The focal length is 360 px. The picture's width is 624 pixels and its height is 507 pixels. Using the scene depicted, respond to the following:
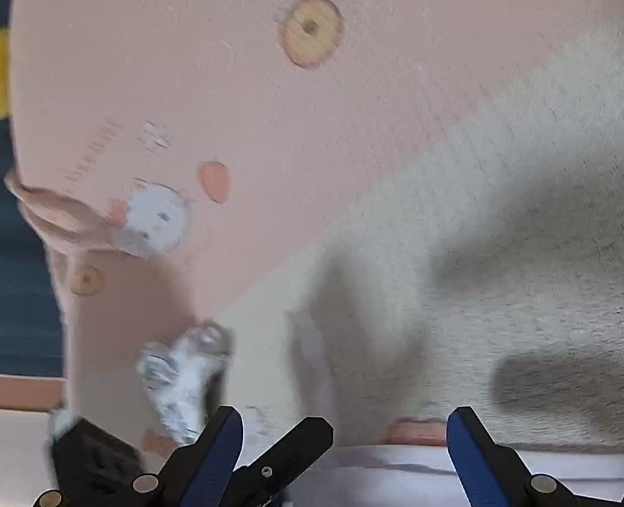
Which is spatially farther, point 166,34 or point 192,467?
point 166,34

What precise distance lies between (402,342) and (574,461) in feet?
0.298

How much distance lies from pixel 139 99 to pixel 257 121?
17.2 cm

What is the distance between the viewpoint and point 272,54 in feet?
0.913

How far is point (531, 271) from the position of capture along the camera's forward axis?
0.101m

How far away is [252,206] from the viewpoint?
1.215 ft

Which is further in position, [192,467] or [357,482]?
[357,482]

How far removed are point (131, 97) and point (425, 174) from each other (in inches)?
15.22

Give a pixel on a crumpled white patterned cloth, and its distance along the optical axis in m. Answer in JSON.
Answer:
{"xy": [185, 378], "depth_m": 0.376}

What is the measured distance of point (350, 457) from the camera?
163 millimetres

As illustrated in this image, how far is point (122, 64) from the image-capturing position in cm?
32.9

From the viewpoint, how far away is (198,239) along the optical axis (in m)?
0.543

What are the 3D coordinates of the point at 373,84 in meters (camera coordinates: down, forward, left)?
(-0.106, 0.201, -0.035)

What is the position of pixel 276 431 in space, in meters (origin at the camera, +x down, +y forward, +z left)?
(0.137, 0.252, 0.030)

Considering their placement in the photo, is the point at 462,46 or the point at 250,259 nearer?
the point at 462,46

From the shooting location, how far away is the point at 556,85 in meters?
0.097

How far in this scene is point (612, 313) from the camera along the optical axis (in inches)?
2.89

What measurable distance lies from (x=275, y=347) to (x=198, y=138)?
28.2cm
